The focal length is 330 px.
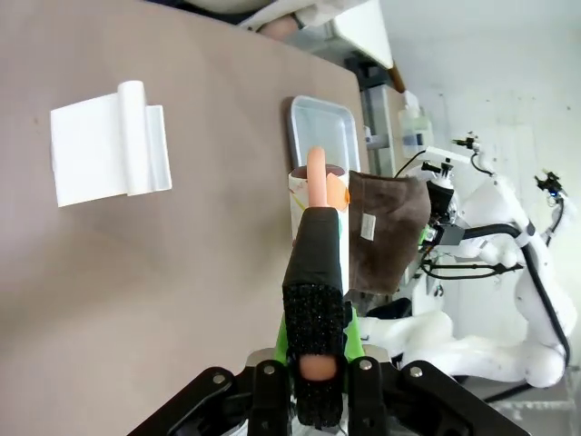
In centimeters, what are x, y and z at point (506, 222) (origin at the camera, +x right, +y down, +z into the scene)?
(43.2, 0.0, 56.3)

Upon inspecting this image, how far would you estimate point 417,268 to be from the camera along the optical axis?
7.013 ft

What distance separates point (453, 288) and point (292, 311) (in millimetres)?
3856

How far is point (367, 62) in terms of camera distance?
10.554 feet

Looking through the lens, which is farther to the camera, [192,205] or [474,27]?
[474,27]

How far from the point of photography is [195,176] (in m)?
0.443

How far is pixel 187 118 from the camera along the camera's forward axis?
0.428m

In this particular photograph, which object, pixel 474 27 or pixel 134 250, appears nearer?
pixel 134 250

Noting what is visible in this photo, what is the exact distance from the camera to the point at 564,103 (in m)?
2.346

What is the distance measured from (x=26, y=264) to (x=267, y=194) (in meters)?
0.402

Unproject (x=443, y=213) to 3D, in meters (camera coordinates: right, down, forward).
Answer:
(0.253, -0.017, 0.506)

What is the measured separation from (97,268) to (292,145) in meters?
0.417

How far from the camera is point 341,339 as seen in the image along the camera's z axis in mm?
104

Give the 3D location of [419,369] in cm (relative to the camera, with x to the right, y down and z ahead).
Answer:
(4.3, 4.8, 9.6)

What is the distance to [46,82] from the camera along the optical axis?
25.9 centimetres

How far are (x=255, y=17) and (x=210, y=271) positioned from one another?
0.465 m

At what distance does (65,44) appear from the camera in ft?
0.886

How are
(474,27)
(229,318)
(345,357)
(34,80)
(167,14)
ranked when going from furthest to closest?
(474,27), (229,318), (167,14), (34,80), (345,357)

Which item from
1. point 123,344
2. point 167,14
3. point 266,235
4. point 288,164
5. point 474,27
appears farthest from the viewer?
point 474,27

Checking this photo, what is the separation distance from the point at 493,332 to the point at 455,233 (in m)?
3.620

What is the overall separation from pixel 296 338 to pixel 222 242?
0.394 metres

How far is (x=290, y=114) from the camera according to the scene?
23.45 inches

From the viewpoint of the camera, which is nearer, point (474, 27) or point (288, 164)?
point (288, 164)
